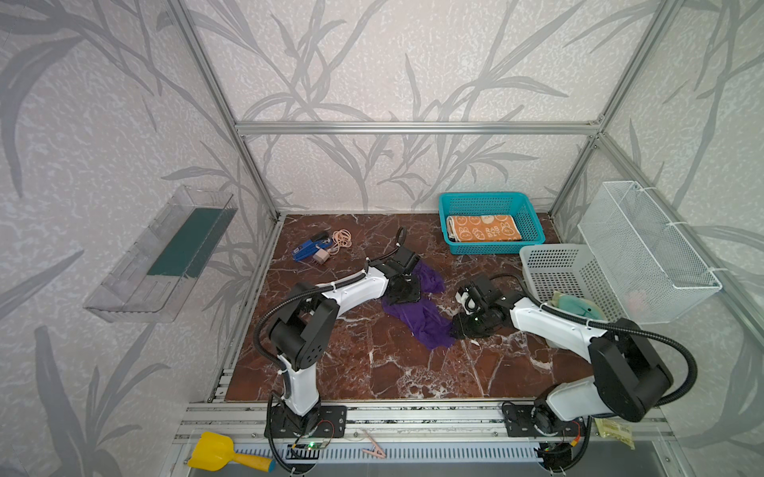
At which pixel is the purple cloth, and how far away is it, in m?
(424, 319), 0.902 m
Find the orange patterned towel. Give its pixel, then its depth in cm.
(462, 228), 114.0 cm
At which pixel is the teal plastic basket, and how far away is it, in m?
(517, 204), 1.195 m
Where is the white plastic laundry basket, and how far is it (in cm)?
(541, 271), 106.4 cm
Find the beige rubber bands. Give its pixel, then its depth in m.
(342, 238), 1.147 m
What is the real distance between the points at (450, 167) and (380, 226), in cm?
36.4
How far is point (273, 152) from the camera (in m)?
1.061
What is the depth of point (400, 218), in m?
1.242
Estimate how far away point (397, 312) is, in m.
0.940
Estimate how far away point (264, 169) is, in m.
1.116
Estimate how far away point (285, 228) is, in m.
1.204
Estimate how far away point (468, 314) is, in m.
0.809
